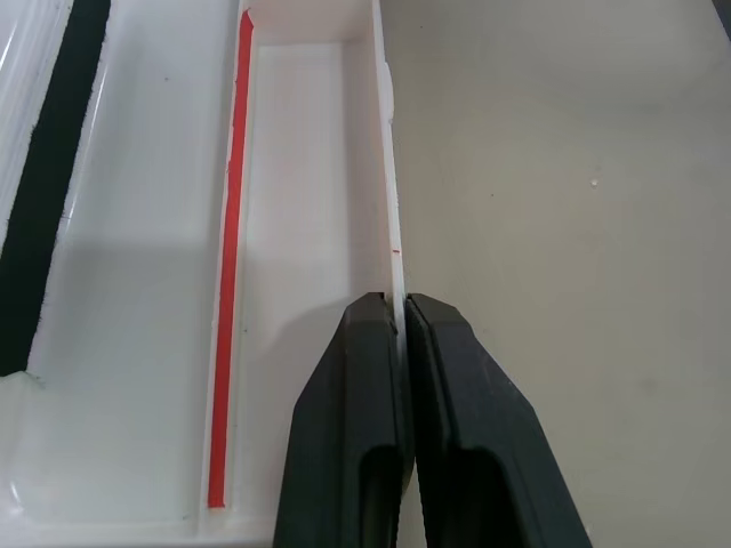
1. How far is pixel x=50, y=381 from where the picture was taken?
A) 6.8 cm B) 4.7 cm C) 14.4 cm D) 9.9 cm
D
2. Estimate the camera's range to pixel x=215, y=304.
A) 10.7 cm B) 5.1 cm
A
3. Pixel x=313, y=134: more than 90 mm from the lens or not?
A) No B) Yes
B
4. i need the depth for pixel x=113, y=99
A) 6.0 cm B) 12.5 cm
B
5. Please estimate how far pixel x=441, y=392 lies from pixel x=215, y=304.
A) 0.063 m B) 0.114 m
A
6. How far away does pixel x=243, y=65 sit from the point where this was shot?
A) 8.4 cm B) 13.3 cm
B
